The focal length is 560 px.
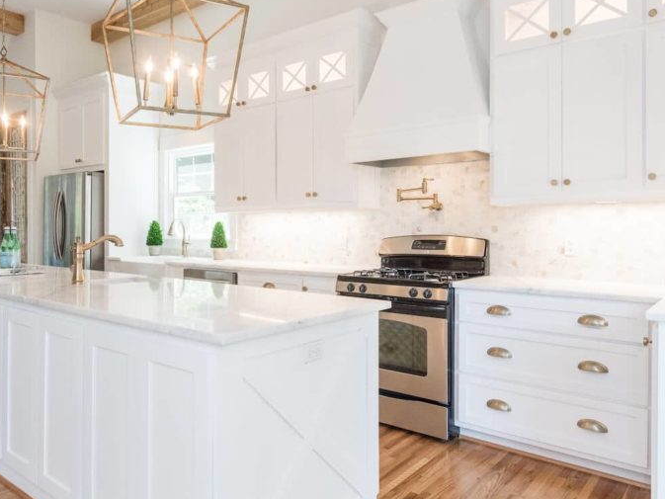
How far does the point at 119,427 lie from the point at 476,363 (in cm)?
198

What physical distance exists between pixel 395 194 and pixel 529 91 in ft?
3.80

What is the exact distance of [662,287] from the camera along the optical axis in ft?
9.94

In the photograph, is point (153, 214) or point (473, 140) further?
point (153, 214)

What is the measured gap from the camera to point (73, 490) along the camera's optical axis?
2.09 m

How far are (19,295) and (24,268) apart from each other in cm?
127

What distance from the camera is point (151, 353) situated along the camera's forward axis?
5.81 ft

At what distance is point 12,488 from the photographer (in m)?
2.44

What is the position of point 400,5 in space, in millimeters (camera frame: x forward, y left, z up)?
(3704, -441, 1613)

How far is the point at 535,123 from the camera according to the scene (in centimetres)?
310

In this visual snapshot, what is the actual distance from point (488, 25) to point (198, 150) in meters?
2.84

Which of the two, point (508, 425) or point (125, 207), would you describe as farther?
point (125, 207)

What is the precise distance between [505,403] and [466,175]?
1406mm

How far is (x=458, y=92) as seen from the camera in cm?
326

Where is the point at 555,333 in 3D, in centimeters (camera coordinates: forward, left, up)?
(292, -109, -41)

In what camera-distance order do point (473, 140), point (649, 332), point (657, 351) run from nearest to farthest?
point (657, 351) < point (649, 332) < point (473, 140)

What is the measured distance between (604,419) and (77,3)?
5512 millimetres

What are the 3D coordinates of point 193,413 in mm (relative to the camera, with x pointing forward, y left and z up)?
(1659, 420, -491)

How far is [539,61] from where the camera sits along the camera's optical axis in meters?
3.07

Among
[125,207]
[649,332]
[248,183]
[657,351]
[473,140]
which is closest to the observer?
[657,351]

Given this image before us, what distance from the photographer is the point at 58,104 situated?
546 centimetres

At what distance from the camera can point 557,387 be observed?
2.94 metres
